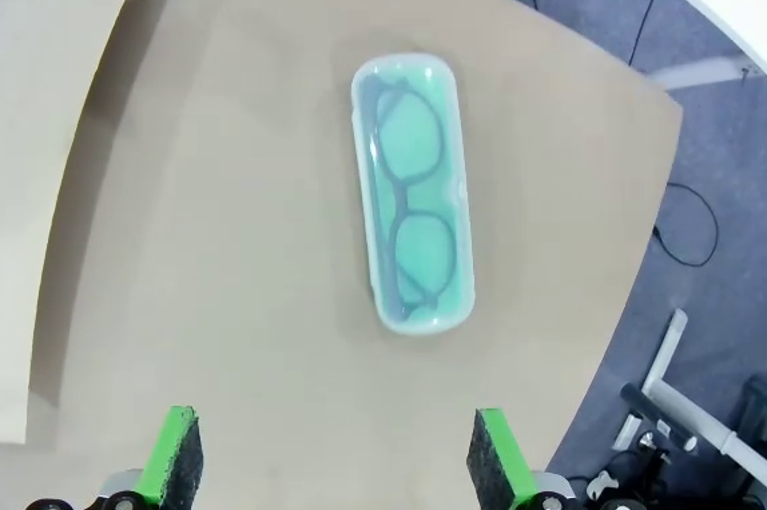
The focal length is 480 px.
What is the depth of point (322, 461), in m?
0.335
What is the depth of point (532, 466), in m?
0.349
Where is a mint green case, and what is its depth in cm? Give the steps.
Position in the image: (408, 138)
Edge pixels: (398, 55), (430, 332)
Apparent span = √((430 - 398)² + (332 - 55)²) = 279 px
Real span ≈ 17.0 cm
Distance from the camera = focal length × real span / apparent span = 480 × 17.0 / 279 = 29.2 cm
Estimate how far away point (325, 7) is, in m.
0.257
